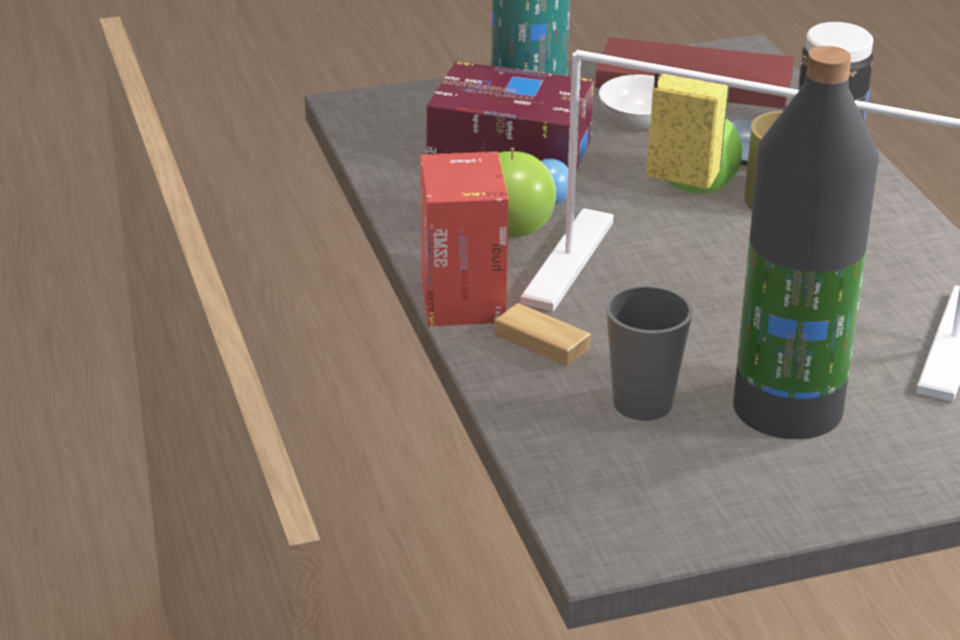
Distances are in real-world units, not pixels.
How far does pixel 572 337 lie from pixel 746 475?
0.20m

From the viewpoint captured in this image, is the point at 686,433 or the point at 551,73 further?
the point at 551,73

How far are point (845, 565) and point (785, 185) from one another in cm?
28.4

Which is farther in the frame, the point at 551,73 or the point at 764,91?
the point at 551,73

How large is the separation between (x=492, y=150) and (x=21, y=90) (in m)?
1.77

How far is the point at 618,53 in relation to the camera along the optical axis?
205.8 centimetres

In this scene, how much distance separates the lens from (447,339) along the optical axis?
65.00 inches

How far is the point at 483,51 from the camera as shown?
357.0cm

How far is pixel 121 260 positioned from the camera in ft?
9.73

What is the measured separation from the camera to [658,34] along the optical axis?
11.928 ft

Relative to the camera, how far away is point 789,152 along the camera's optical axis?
1418mm

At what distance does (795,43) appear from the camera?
3610mm

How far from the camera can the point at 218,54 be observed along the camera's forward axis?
11.644 feet

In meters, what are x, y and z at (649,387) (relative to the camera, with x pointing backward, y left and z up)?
(-1.536, -0.132, -0.053)

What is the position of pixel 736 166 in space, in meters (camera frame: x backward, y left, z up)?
(-1.831, -0.239, 0.143)

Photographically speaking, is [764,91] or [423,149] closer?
[764,91]

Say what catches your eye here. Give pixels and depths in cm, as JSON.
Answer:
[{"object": "bowl", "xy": [629, 100], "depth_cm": 199.6}]

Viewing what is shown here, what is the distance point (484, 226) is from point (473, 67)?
0.35 metres
